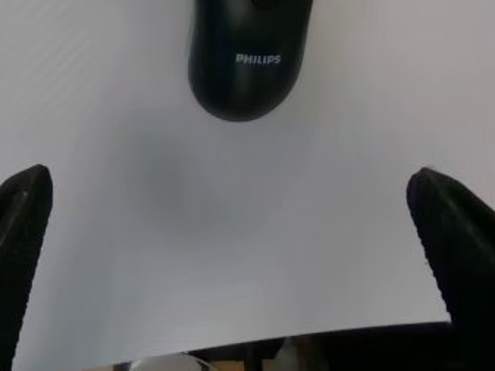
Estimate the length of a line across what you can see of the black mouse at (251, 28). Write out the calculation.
Actual span ≈ 5.1 cm
Edge pixels: (192, 27), (305, 29)
Apparent span = √((305 − 192)² + (29 − 27)²) = 113 px
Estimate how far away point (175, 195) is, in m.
0.270
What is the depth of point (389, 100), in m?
0.261
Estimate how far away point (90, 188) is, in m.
0.262
